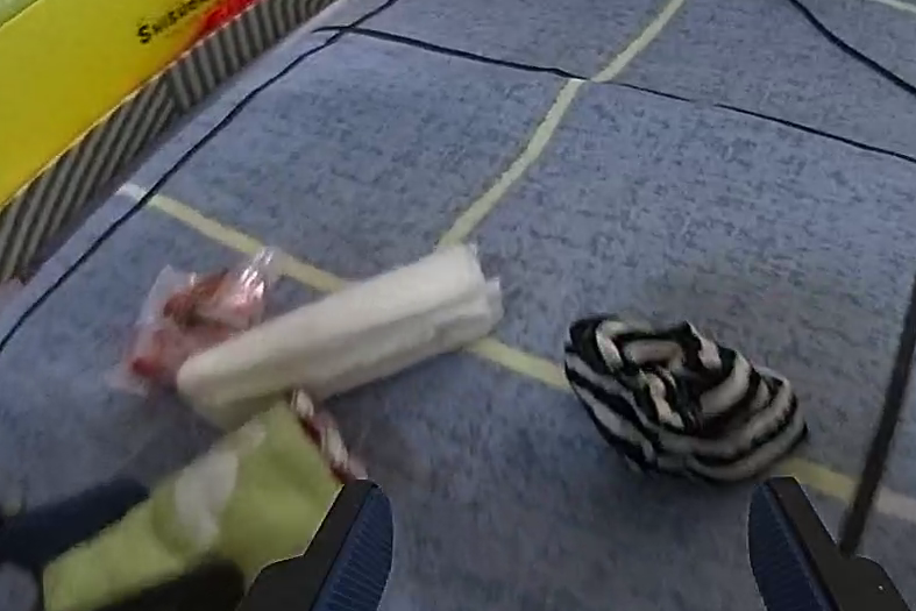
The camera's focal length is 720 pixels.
Question: Which half of a mirrored copy of this photo contains the part of the box at [73, 54], right or left?
Answer: Right

Question: If the robot grabbed at the view's centre and missed the green towel at [254, 501], which way should the next attempt move, left or right?
Answer: Left

